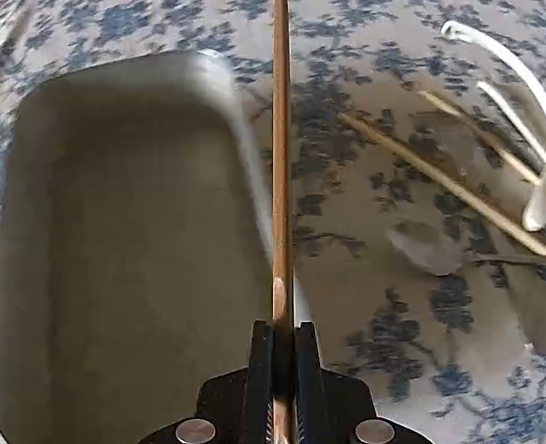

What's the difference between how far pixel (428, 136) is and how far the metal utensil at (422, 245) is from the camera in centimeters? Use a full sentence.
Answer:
In this image, pixel (428, 136) is behind the metal utensil at (422, 245) by roughly 4.8 cm.
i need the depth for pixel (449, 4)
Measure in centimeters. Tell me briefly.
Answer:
Pixel (449, 4) lies at roughly 40.3 cm from the camera.
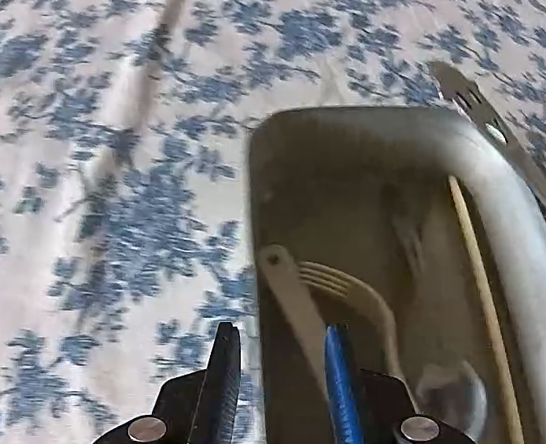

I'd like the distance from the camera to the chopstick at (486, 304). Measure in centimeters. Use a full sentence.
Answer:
The z-distance from the camera to the chopstick at (486, 304) is 21.2 cm.
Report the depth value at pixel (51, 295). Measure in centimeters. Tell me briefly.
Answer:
The camera is separated from pixel (51, 295) by 21.5 cm.
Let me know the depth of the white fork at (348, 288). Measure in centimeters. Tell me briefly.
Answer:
The white fork at (348, 288) sits 21.8 cm from the camera.
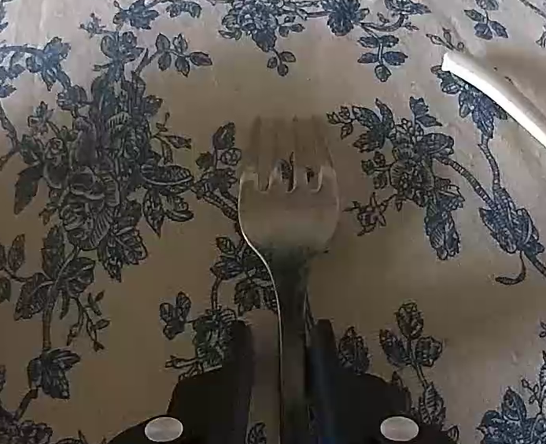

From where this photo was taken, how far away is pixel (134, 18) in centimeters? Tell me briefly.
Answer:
Pixel (134, 18) has a depth from the camera of 18.3 cm.
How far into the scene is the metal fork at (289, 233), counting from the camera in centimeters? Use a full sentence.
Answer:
The camera sees the metal fork at (289, 233) at a depth of 13.8 cm.
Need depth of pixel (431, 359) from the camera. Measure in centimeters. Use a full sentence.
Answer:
The estimated depth of pixel (431, 359) from the camera is 12.7 cm.
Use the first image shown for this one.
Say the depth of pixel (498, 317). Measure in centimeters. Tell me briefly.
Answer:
The image puts pixel (498, 317) at a depth of 22.3 cm.
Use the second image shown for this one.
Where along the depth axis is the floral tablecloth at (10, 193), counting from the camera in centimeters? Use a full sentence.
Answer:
The floral tablecloth at (10, 193) appears at a camera distance of 24.9 cm.
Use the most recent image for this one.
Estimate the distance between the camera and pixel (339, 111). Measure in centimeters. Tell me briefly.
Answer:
The z-distance from the camera to pixel (339, 111) is 16.1 cm.
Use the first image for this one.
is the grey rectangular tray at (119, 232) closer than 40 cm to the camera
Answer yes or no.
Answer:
yes
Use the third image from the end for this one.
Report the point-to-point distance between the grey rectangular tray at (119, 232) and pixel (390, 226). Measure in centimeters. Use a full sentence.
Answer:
The direct distance between the grey rectangular tray at (119, 232) and pixel (390, 226) works out to 14.6 cm.
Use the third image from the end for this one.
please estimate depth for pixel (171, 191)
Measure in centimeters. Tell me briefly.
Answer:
Pixel (171, 191) appears at a camera distance of 27.0 cm.
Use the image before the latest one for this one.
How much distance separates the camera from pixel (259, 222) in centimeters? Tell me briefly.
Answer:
The depth of pixel (259, 222) is 23.2 cm.
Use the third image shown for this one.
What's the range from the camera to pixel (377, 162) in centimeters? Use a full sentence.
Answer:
Seen from the camera, pixel (377, 162) lies at a depth of 15.3 cm.
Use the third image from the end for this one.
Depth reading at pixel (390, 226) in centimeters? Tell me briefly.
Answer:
The scene depth at pixel (390, 226) is 25.7 cm.
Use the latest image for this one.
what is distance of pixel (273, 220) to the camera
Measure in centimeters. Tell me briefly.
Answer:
Pixel (273, 220) lies at roughly 13.9 cm from the camera.
